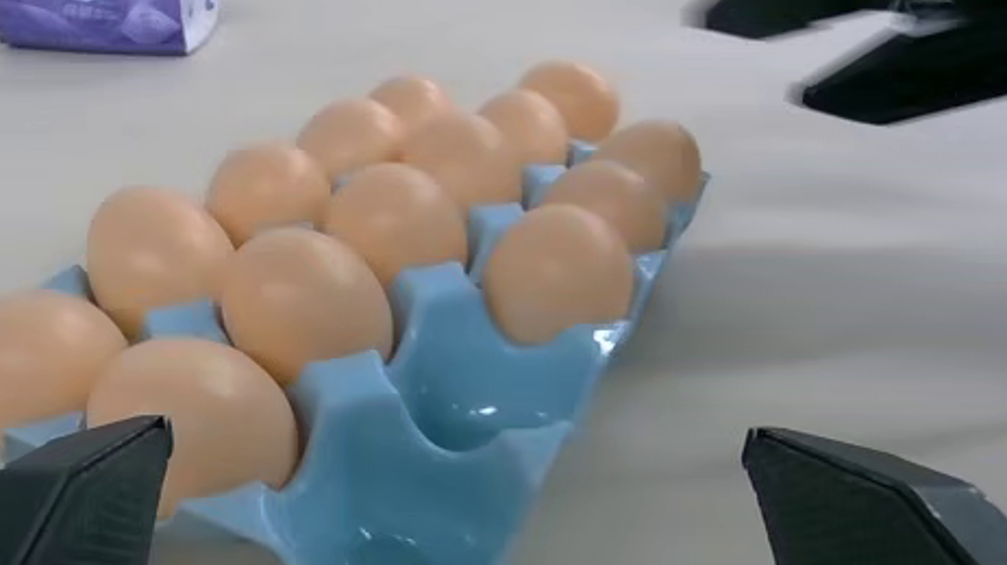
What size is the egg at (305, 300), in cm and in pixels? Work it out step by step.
Real size ≈ 3.8 cm
Edge pixels: (225, 322), (377, 282)
Size in pixels = sqrt((377 - 225)^2 + (322 - 282)^2) = 157 px
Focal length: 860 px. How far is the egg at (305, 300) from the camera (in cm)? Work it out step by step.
Depth = focal length * real size / size in pixels = 860 * 3.8 / 157 = 20.8 cm
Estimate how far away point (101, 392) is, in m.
0.179
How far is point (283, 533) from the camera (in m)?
0.163
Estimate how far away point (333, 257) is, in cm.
20.9
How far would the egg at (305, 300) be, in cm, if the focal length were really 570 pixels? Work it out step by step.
Depth = focal length * real size / size in pixels = 570 * 3.8 / 157 = 13.8 cm
